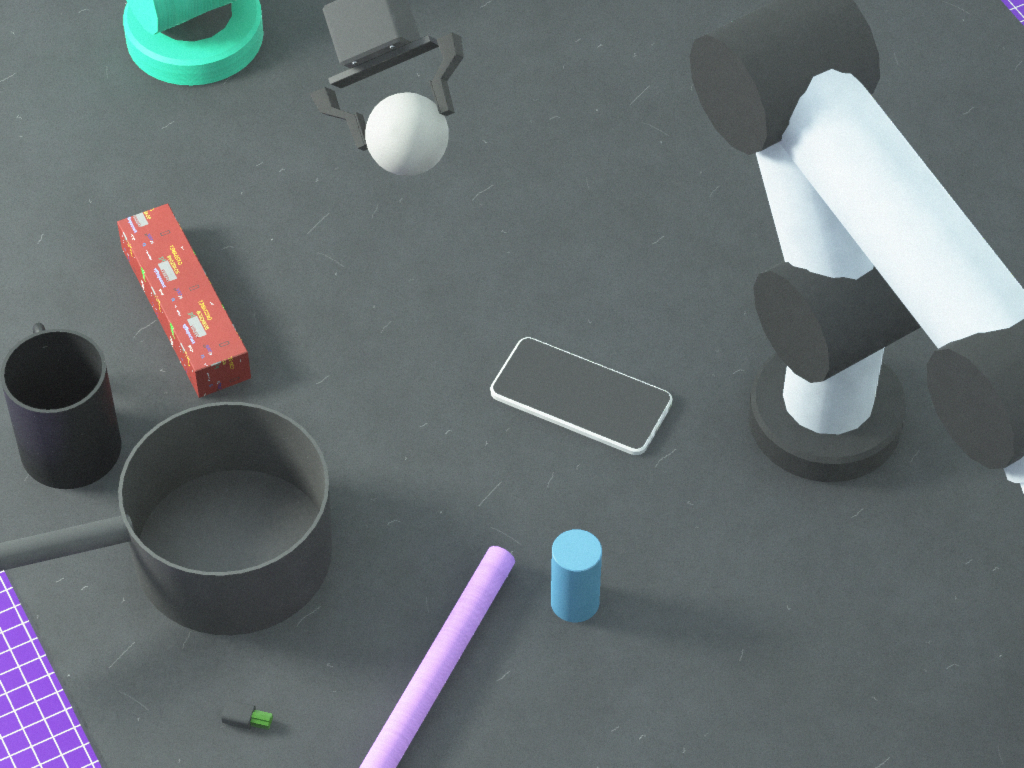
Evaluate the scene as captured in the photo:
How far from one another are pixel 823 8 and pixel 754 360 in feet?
1.321

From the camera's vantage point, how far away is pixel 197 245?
2.445m

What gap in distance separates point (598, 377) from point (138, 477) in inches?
16.26

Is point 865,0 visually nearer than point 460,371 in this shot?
No

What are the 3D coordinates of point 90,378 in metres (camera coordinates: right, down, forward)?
(-0.359, -0.005, 2.290)

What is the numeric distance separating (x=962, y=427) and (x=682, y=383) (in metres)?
0.378

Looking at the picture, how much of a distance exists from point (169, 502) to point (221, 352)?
142 millimetres

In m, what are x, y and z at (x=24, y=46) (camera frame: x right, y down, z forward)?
(-0.470, -0.325, 2.593)

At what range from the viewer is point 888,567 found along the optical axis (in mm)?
2239

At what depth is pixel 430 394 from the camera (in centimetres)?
234.5

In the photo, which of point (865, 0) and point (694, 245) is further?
point (865, 0)

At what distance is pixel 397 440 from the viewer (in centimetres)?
231.6

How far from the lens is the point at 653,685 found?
2171mm

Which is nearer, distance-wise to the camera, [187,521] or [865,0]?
[187,521]

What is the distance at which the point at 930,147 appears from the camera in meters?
2.516

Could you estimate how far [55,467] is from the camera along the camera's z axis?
2260mm

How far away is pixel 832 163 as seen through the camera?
2.045 metres
